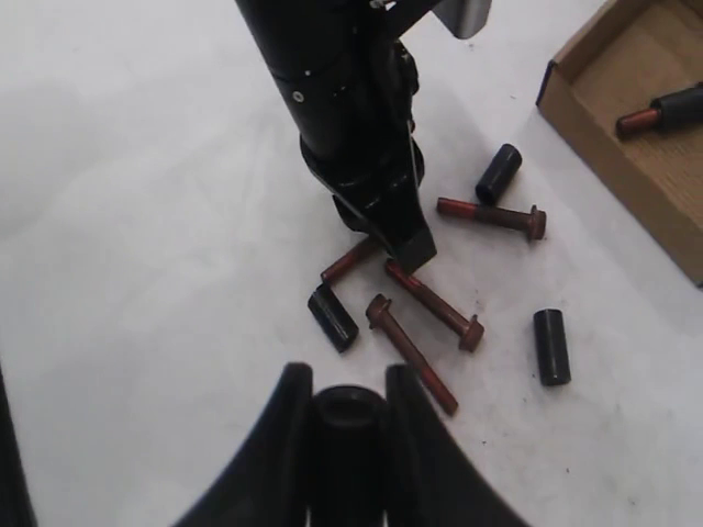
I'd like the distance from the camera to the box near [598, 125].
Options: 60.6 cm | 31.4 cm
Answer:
31.4 cm
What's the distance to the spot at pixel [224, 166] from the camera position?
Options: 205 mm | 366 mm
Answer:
366 mm
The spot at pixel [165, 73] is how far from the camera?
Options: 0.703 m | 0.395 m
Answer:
0.395 m
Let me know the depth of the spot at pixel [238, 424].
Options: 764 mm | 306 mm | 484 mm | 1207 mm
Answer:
306 mm
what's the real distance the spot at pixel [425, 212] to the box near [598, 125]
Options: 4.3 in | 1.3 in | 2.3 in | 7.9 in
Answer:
4.3 in
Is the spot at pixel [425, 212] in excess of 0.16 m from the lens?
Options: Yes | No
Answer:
Yes
